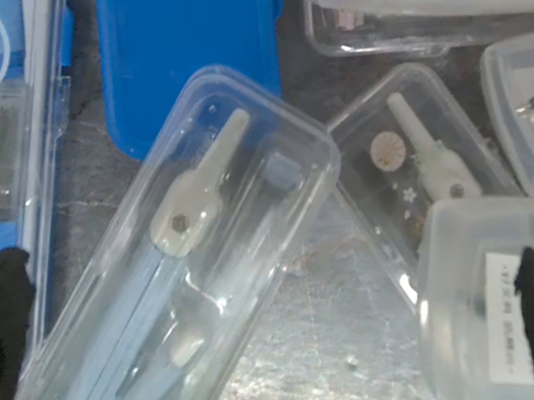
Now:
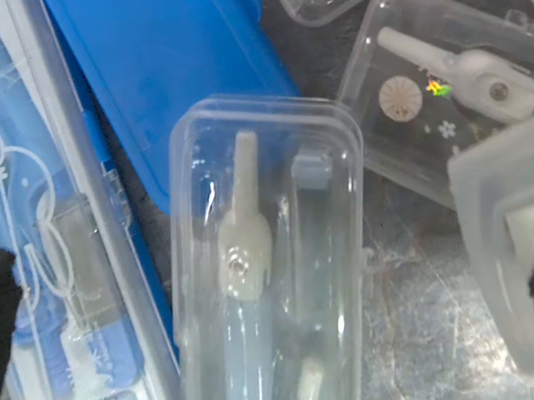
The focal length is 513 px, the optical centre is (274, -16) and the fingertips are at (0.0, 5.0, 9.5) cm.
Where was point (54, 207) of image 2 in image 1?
out of view
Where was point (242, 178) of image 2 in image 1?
[221, 149]
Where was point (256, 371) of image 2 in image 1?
[146, 318]
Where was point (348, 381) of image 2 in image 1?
[228, 354]
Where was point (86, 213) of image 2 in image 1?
[26, 106]
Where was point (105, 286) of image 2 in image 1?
[15, 184]
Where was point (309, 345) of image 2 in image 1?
[196, 312]
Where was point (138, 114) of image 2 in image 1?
[134, 44]
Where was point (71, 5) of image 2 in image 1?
out of view
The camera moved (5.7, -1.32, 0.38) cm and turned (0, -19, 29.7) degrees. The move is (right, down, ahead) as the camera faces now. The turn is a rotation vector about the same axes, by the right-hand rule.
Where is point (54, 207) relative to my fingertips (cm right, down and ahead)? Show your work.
Match in image 1: out of view, so can't triangulate
Estimated depth ≈ 14.8 cm
Right of the camera ≈ -6.4 cm
Down from the camera ≈ 6.1 cm
From the fingertips = (right, down, depth) - fingertips = (-6.4, 6.1, 14.8) - (0.0, 5.0, 9.5) = (-6.4, 1.1, 5.3) cm
Is that point where the fingertips would close? no
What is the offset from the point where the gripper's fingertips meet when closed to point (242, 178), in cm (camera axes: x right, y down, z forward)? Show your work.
Match in image 1: (221, 149)
Lens distortion: small
Without the rotation = (221, 149) rotated by (0, 19, -29.7) degrees = (480, 117)
Disparity in x = 480 - 242 = 238 px
Pixels from centre = 480 - 274 = 206 px
Depth = (focal length · move right - pixels from centre · move ahead) / disparity = (513 · 5.7 - 206 · 0.38) / 238 = (2924.1 - 78.28) / 238 = 2845.82 / 238 = 12.0 cm
Right of the camera ≈ -0.8 cm
Down from the camera ≈ 4.2 cm
From the fingertips = (right, down, depth) - fingertips = (-0.8, 4.2, 12.0) - (0.0, 5.0, 9.5) = (-0.8, -0.8, 2.5) cm
Is that point where the fingertips would close? no
